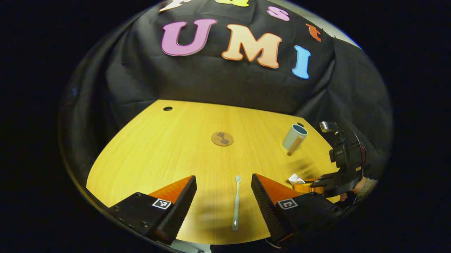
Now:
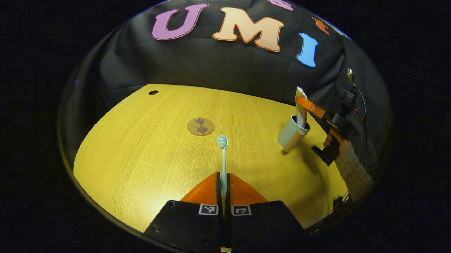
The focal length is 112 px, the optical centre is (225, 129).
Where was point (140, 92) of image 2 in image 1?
[154, 107]
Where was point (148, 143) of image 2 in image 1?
[181, 155]
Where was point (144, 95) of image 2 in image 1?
[159, 110]
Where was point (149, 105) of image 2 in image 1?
[169, 121]
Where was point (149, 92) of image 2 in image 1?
[163, 108]
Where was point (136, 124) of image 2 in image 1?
[162, 139]
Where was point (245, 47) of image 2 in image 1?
[249, 66]
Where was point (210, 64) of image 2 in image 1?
[219, 82]
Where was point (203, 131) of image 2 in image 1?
[226, 142]
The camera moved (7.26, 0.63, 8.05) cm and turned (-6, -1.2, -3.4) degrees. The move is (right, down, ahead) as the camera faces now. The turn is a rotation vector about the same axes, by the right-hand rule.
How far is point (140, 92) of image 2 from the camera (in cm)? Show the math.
In image 1: (154, 107)
Lens distortion: too large to triangulate
Depth ≈ 44.3 cm
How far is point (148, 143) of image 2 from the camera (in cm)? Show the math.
In image 1: (181, 155)
Lens distortion: too large to triangulate
Depth ≈ 24.6 cm
